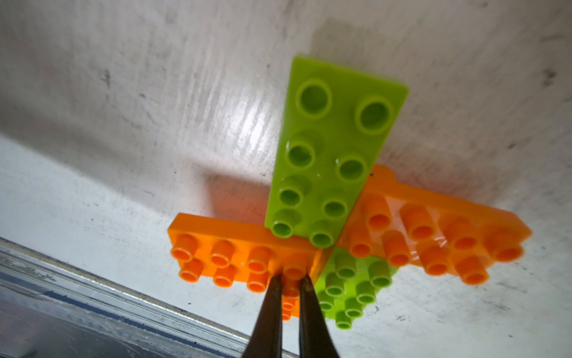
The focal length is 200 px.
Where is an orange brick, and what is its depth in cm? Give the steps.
Location: (229, 251)
Edge pixels: (168, 229), (298, 280)
Apparent size = sqrt((298 - 168)^2 + (280 - 229)^2) = 140 px
True size ≈ 6.0 cm
Distance = focal length * true size / apparent size = 200 * 6.0 / 140 = 8.6 cm
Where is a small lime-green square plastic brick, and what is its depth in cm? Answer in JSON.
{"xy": [352, 279], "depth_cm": 8.6}
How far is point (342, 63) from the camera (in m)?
0.07
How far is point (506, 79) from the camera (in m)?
0.07
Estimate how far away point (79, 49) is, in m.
0.07
